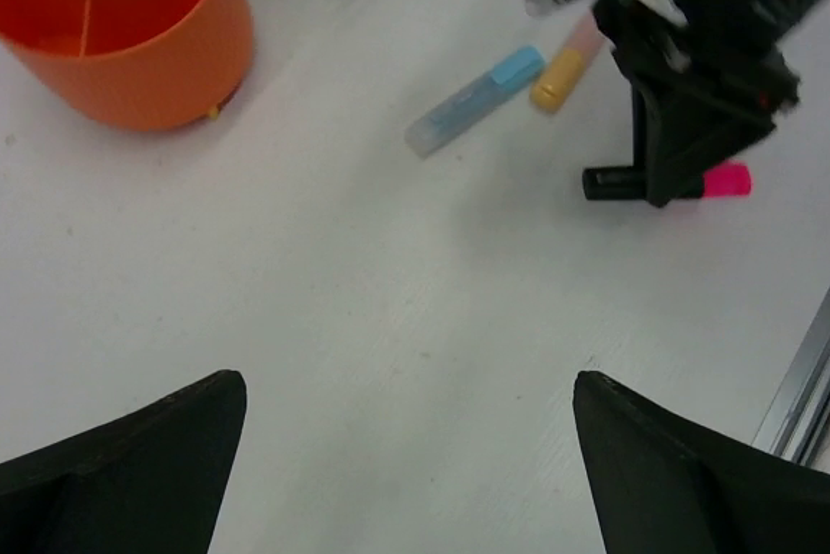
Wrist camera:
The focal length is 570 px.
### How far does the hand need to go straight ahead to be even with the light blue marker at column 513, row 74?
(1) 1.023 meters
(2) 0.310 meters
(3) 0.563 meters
(2)

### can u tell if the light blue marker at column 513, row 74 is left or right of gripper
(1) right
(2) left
(1)

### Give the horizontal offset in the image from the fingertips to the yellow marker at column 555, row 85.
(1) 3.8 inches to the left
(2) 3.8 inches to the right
(2)

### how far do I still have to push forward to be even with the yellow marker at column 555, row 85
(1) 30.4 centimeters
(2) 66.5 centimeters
(1)

